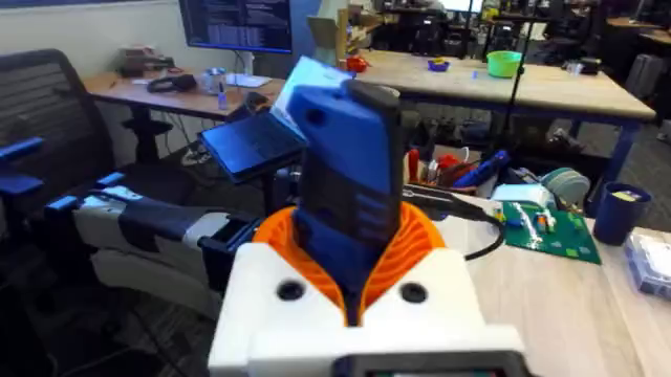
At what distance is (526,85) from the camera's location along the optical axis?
2.192m

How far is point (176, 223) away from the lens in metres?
0.402

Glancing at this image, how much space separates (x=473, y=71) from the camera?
2.394 m

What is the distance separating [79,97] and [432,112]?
252.0 centimetres

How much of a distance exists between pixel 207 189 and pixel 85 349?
1.237 metres

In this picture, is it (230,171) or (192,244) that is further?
(230,171)

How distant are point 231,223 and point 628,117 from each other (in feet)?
6.951

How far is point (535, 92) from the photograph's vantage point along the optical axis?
2.065 m

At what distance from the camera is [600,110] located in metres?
1.874

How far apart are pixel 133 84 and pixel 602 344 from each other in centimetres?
211.9

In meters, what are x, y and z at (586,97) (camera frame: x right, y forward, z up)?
(1.292, 2.007, 0.447)

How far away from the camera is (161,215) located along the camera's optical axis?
41.4 cm

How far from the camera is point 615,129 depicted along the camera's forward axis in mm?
3668

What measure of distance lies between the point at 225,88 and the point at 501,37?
1911 mm

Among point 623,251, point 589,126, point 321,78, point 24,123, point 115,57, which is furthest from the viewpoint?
point 589,126

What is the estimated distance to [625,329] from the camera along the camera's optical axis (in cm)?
54.2

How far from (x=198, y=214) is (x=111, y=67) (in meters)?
2.272

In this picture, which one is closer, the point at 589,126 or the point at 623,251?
the point at 623,251

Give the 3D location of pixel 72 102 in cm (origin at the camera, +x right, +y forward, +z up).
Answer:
(-117.9, 169.0, 35.8)

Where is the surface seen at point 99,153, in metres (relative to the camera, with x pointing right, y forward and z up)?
(-1.147, 1.824, 0.141)

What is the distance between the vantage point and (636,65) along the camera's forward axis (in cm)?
437.0

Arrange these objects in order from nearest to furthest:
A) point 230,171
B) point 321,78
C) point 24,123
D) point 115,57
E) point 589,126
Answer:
point 230,171, point 321,78, point 24,123, point 115,57, point 589,126
